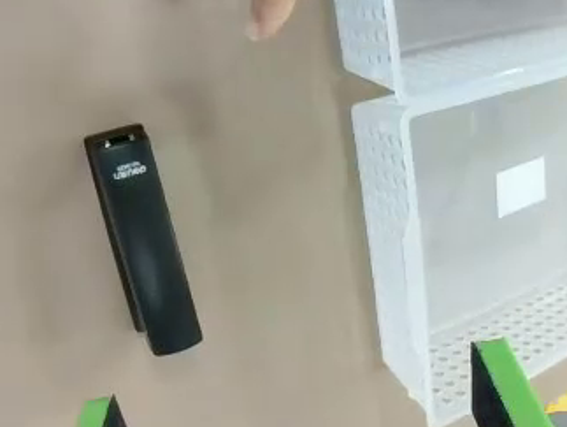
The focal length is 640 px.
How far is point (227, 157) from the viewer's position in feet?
1.186

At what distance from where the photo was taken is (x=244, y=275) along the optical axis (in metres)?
0.387

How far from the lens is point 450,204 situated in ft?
1.425

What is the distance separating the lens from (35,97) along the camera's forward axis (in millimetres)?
309

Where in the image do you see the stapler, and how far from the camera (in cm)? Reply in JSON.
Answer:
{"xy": [143, 238], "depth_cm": 30.9}

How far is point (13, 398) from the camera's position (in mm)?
349

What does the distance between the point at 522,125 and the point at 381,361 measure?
0.657 ft

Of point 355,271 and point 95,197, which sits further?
point 355,271

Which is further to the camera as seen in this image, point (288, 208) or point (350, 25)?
point (288, 208)

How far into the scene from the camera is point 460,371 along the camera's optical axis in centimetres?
42.9

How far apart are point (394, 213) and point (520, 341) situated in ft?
0.550

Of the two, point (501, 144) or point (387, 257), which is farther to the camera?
point (501, 144)

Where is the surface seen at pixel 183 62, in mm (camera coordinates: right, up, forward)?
(-54, 81, 335)

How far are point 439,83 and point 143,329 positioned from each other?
0.202m

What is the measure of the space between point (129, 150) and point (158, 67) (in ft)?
0.179

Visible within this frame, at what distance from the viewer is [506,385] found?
113mm

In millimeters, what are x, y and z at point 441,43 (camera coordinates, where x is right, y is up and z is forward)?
(102, 110, 394)

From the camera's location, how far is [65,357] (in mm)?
355
